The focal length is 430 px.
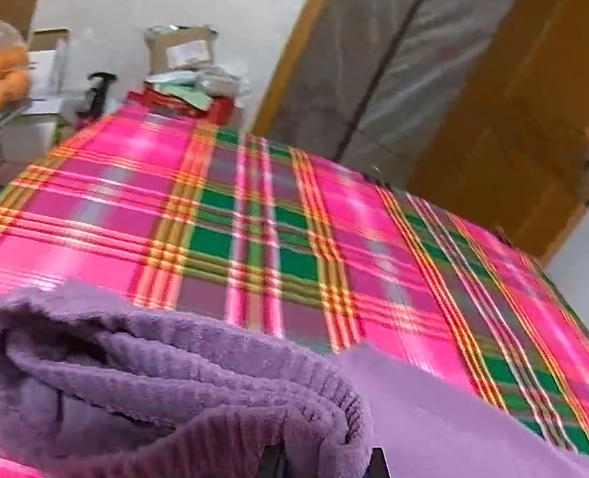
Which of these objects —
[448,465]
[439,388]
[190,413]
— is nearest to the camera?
[190,413]

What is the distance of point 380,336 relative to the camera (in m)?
0.33

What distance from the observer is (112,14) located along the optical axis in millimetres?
1310

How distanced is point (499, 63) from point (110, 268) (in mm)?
1861

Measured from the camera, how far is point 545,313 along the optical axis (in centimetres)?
52.1

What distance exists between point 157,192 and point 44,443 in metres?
0.31

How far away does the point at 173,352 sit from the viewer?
123 mm

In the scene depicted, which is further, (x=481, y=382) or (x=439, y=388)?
(x=481, y=382)

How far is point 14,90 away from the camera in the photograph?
30.25 inches

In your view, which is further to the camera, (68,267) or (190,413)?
(68,267)

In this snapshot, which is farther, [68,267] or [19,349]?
[68,267]

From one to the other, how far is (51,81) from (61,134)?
0.21 meters

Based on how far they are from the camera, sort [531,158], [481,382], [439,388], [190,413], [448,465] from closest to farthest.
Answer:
1. [190,413]
2. [448,465]
3. [439,388]
4. [481,382]
5. [531,158]

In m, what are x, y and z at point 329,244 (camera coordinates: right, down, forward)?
(0.034, 0.005, 0.421)

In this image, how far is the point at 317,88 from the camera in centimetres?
185.6

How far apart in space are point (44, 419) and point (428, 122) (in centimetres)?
212.0

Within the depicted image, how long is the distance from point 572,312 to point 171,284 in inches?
23.98

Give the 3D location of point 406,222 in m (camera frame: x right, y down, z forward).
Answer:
(0.149, -0.026, 0.567)

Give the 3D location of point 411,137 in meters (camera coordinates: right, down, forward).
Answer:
(0.556, -0.522, 2.031)

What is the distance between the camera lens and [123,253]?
301 millimetres

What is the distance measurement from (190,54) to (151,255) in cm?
121.9

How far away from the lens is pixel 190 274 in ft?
1.01

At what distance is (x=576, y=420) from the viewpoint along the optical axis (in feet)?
1.09
